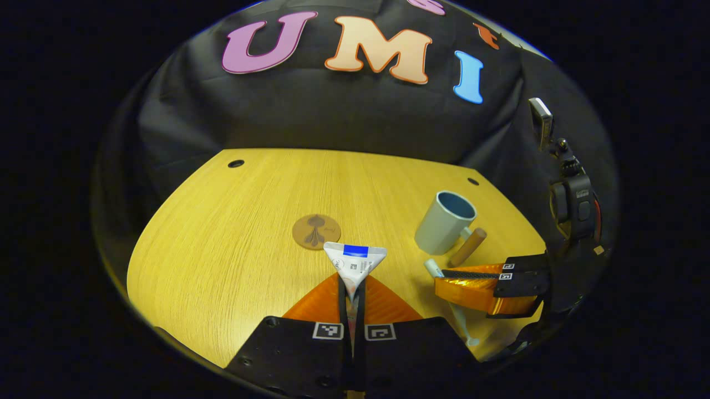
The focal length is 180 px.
Distance of the spot at pixel column 219, row 122 from the lens? [millimetres] A rough figure will do.

392 millimetres

What distance separates the spot at pixel column 322, row 270 from the camera? [millimetres] A rough figure will do.

240 millimetres

Quick one: depth of the spot at pixel column 274, row 295? [millimetres] A rough figure will do.

193 millimetres

From where this photo was taken, how far away is the spot at pixel column 253, row 225? [millimetres] A rough figure will do.

289 millimetres

Answer this for the image: the spot at pixel column 445, row 129 closer to the camera than the spot at pixel column 336, row 219?

no

